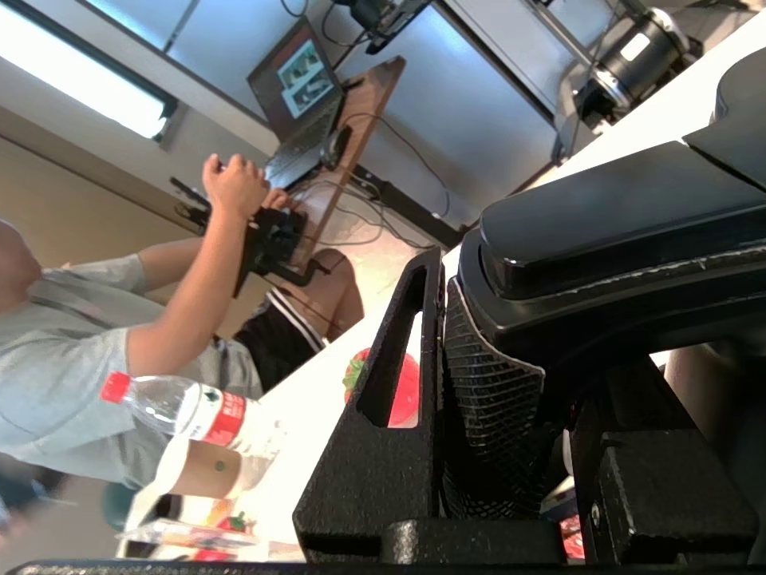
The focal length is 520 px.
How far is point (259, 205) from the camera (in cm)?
101.6
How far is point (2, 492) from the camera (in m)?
1.629
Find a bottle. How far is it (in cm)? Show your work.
Pixel: (181, 406)
Opposite edges: (184, 435), (201, 383)
Apparent span = sqrt((201 - 184)**2 + (435 - 383)**2) = 55 px
Physical span ~ 6.0 cm
Depth = focal length * physical span / apparent span = 520 * 6.0 / 55 = 56.7 cm
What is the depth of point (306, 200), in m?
1.185
